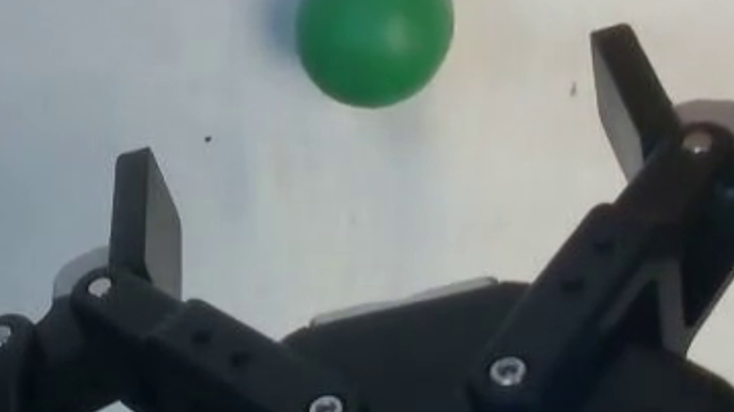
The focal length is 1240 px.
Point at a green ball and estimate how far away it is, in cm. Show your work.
Position in the image: (376, 21)
Edges: (296, 24), (454, 24)
Size in pixels = 454 − 296 = 158 px
Real size ≈ 4.2 cm
Depth = focal length × real size ÷ size in pixels = 1240 × 4.2 ÷ 158 = 33.0 cm
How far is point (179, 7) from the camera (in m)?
0.36
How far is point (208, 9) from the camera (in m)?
0.36
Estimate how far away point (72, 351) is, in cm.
18.0
